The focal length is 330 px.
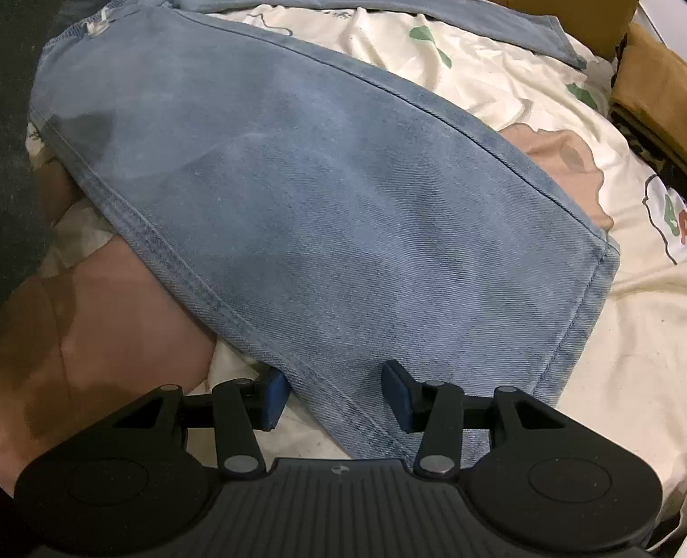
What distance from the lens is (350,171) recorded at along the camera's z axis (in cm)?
19.6

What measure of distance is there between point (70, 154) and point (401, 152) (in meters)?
0.272

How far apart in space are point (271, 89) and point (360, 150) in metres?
0.101

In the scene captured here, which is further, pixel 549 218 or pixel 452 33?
pixel 452 33

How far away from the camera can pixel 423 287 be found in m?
0.169

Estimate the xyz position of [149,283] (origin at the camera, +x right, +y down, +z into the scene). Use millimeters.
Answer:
(-107, 1, 163)

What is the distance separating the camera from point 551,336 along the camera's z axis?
6.26 inches

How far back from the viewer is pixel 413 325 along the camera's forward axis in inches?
6.33

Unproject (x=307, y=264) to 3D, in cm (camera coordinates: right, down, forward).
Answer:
(-1.8, -0.8, 17.2)

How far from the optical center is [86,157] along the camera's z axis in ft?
0.661

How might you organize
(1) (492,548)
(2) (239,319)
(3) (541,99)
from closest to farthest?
(1) (492,548) < (2) (239,319) < (3) (541,99)

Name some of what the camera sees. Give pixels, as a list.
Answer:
- cream printed bedsheet (636, 344)

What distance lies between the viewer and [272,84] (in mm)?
235

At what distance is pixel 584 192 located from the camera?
205 mm

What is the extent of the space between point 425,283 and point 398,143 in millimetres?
98

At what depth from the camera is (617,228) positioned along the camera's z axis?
193 mm

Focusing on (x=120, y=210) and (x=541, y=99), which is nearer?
(x=120, y=210)

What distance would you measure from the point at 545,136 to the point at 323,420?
0.259 metres
